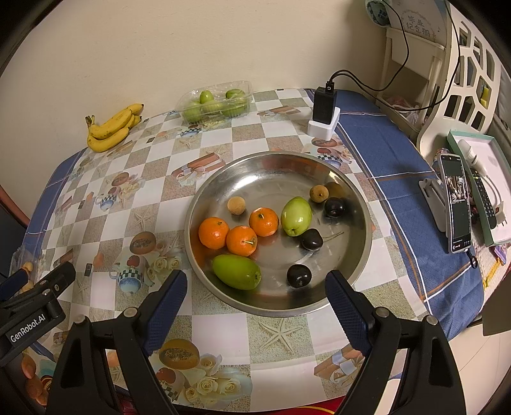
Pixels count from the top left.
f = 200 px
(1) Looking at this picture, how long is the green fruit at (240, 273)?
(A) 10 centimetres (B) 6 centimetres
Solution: (B)
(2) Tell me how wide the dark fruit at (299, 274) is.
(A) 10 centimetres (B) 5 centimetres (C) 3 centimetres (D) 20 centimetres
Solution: (C)
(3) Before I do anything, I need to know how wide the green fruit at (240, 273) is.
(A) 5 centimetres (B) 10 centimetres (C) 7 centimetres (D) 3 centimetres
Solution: (D)
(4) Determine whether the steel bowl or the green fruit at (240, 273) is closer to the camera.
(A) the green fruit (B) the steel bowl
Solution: (A)
